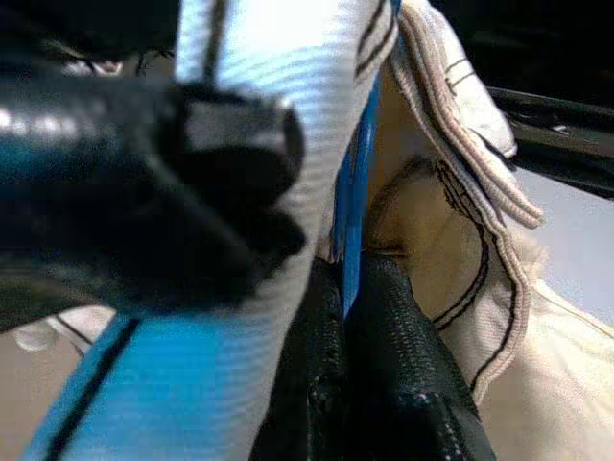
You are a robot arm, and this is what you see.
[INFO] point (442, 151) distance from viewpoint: 4.0 in
